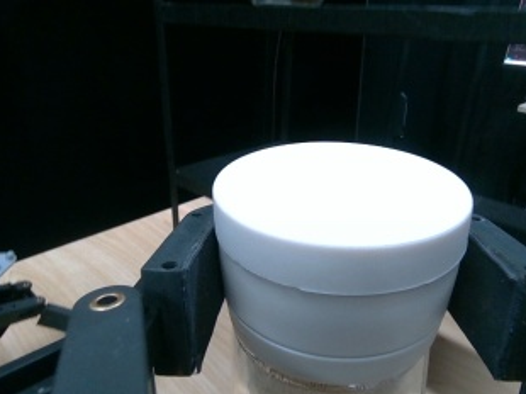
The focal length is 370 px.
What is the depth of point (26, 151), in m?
0.978
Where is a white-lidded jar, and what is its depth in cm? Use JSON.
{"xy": [341, 216], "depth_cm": 6.7}
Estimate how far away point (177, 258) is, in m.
0.071
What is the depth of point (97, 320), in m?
0.061
